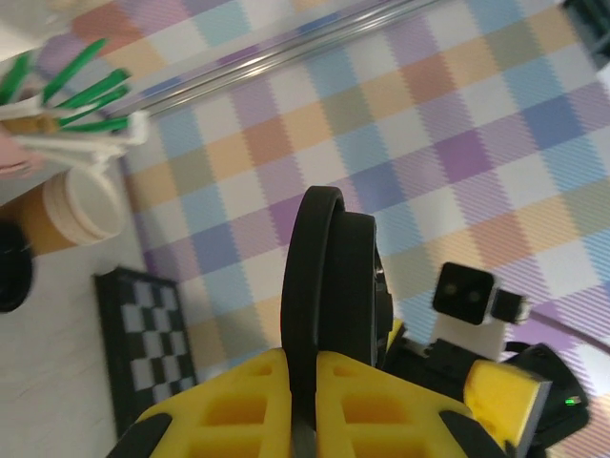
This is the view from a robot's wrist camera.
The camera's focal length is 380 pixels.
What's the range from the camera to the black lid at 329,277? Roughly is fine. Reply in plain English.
Measured from the camera, the black lid at 329,277 is 0.10 m away.
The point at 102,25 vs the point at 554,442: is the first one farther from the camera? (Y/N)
Y.
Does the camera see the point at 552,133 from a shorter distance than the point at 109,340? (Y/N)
N.
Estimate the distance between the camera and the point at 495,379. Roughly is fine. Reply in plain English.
In camera coordinates, the point at 495,379 has a depth of 0.19 m.
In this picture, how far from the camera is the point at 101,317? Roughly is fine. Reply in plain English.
The camera depth at the point at 101,317 is 0.53 m.
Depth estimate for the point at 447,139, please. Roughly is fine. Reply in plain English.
The estimated depth of the point at 447,139 from the camera is 0.74 m.
